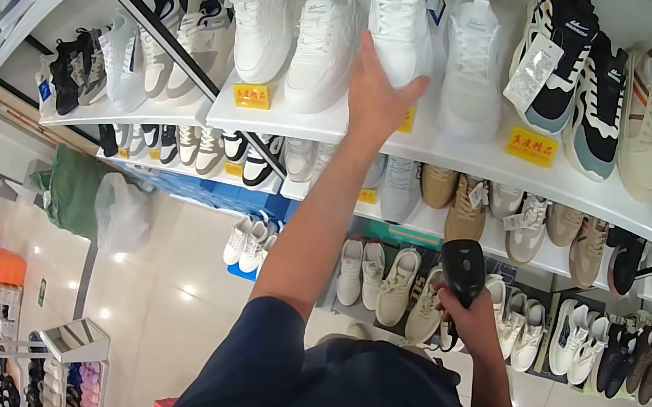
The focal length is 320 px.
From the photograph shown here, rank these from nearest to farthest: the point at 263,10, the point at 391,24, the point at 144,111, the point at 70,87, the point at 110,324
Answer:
the point at 391,24 → the point at 263,10 → the point at 144,111 → the point at 70,87 → the point at 110,324

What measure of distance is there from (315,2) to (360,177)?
302 mm

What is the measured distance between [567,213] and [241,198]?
124.0 cm

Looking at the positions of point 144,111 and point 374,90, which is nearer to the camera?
point 374,90

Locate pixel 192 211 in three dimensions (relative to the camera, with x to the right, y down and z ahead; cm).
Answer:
(-84.6, 3.1, 189.7)

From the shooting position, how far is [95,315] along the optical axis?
1905mm

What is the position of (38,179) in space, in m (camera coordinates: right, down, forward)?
(-1.876, -0.254, 1.450)

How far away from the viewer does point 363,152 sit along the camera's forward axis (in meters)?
0.388

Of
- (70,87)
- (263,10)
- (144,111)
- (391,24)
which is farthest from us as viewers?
(70,87)

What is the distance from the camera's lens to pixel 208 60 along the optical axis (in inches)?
22.55

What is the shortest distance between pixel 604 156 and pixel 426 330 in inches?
30.76

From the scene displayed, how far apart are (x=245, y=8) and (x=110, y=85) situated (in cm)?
48.5

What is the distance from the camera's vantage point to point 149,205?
1983 millimetres

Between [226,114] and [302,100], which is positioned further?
[226,114]

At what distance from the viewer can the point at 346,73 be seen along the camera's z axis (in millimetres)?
484

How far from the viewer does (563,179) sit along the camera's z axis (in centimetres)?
38.1

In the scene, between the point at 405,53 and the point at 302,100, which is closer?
the point at 405,53

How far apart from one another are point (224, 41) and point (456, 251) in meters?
0.600

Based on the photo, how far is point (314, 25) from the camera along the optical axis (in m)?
0.451

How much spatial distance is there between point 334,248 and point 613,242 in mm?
871

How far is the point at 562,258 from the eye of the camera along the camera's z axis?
0.688 metres

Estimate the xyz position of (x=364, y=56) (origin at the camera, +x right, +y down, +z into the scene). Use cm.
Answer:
(5.1, -20.4, 40.3)

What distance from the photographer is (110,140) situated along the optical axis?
1180mm
